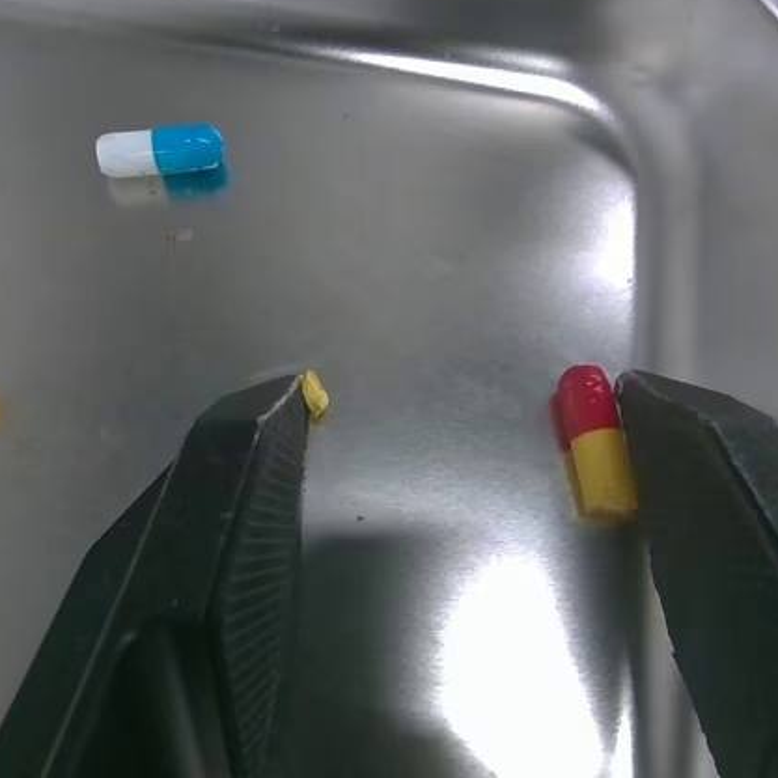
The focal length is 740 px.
If a scanner read the photo column by column starting from the left, which would it reach first: the red-yellow capsule at (x=588, y=409) or the paired blue-white capsule at (x=165, y=152)?
The paired blue-white capsule.
Starting your eye at the red-yellow capsule at (x=588, y=409) in the image and moving it to the paired blue-white capsule at (x=165, y=152), does your gaze move left or right?
Left.
